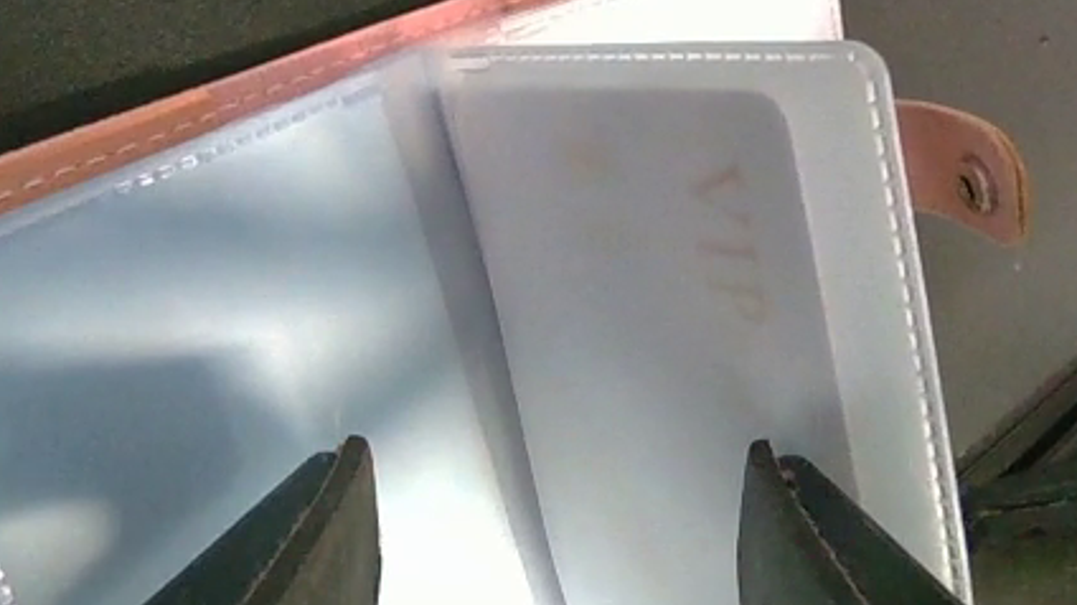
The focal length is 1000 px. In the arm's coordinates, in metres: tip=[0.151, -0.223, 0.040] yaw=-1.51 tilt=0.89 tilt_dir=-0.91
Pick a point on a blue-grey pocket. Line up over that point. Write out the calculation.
Blue-grey pocket: at (875, 306)
Spot straight below the gripper: (385, 445)
Error right in the picture ≈ 0.010 m
Error up in the picture ≈ 0.021 m
Picture right, in the arm's axes = (cos(yaw), sin(yaw)) = (cos(-1.51), sin(-1.51)) = (0.061, -0.998)
Picture up, in the arm's axes = (-sin(yaw), cos(yaw)) = (0.998, 0.061)
Move = error right × picture right + error up × picture up = 0.010 × (0.061, -0.998) + 0.021 × (0.998, 0.061) = (0.022, -0.009) m
Goal = tip + move = (0.151, -0.223) + (0.022, -0.009) = (0.173, -0.232) m
Length of the move = √(0.022² + (-0.009)²) = 0.024 m
Lined up before the move (within 0.02 m)? 0.024 ≥ 0.02, so no
